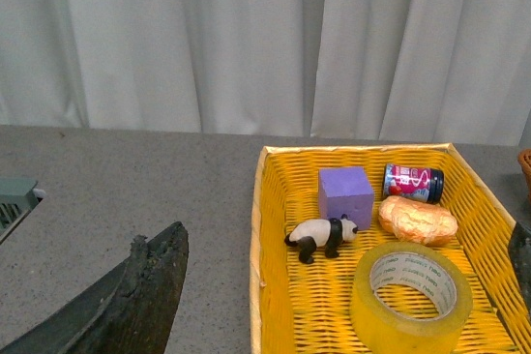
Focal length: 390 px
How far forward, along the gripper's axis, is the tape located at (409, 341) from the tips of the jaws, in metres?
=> 0.131 metres
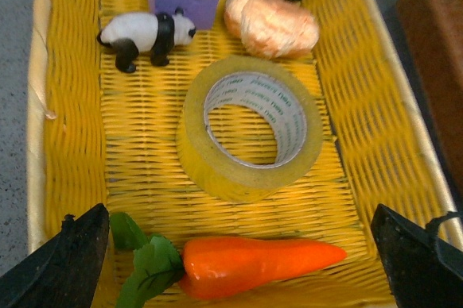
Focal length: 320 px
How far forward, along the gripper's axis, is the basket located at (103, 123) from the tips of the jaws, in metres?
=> 0.162 metres
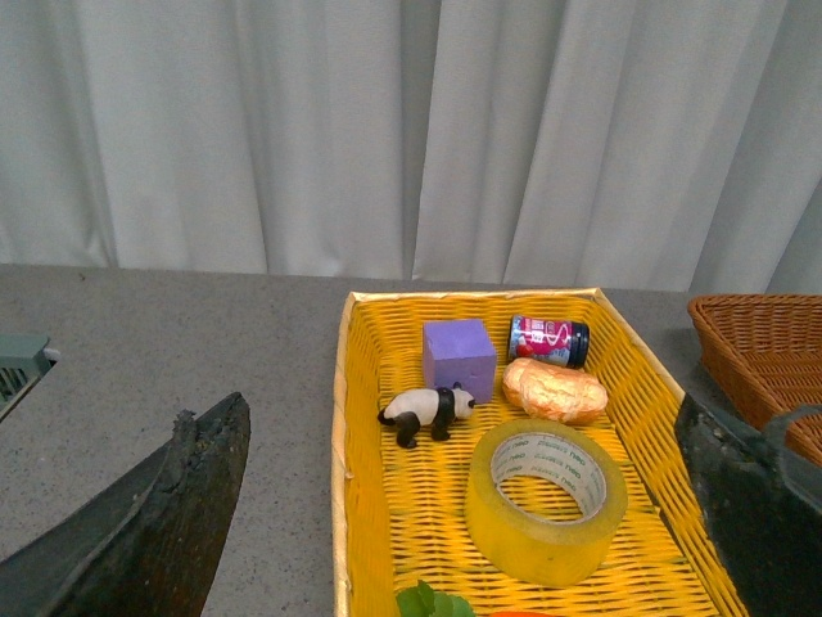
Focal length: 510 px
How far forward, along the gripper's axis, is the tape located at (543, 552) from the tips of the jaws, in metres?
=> 0.131 metres
